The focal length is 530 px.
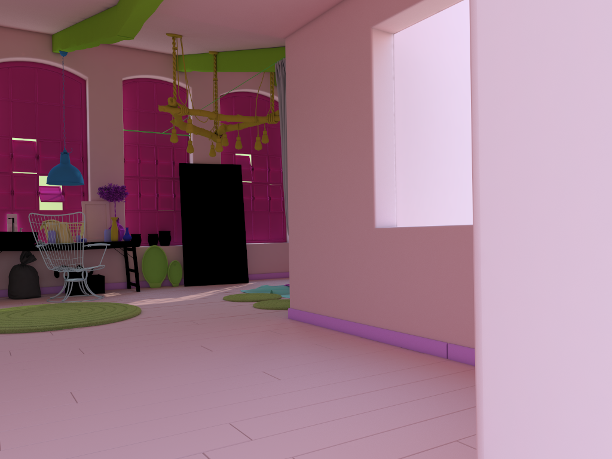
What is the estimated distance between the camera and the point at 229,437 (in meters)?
2.33

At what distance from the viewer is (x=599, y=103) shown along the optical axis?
1.86 feet

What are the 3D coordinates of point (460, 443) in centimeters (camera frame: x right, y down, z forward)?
(65, 87, 222)

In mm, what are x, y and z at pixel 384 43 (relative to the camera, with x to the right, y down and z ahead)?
(655, -1597, 4417)

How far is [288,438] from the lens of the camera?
2.31 metres

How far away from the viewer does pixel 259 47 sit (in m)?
6.64

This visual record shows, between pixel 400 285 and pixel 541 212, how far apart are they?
3.53 meters

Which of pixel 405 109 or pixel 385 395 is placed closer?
pixel 385 395

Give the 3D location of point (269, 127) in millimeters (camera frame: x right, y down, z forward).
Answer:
(-747, -2195, 10769)

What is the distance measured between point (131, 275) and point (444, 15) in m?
6.58

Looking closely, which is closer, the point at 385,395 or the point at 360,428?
the point at 360,428

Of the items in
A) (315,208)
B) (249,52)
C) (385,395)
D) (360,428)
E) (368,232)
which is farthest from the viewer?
(249,52)

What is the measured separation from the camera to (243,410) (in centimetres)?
268

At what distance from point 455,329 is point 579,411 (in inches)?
124

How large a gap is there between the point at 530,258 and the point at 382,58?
4066mm

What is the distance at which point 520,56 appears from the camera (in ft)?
2.12

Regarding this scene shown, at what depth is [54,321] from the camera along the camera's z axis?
5261 millimetres

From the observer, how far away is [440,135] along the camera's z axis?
4.86 m

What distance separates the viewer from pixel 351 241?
462cm

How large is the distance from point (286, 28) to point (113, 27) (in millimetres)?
1631

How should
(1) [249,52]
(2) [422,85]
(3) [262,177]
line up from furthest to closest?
(3) [262,177]
(1) [249,52]
(2) [422,85]

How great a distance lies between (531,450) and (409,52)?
4475 millimetres
